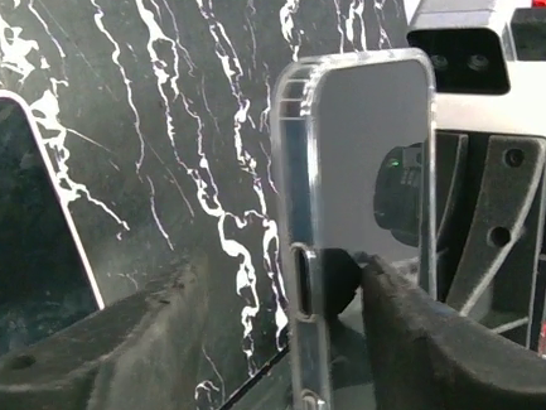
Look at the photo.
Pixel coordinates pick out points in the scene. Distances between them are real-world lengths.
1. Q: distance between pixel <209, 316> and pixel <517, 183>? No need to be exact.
256 millimetres
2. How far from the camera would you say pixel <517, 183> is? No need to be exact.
211 millimetres
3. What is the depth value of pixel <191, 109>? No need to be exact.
391 millimetres
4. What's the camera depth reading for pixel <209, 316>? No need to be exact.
404 millimetres
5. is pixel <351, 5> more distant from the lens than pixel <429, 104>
Yes
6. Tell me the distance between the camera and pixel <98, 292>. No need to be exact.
334 millimetres
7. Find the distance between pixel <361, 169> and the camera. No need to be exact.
141 millimetres
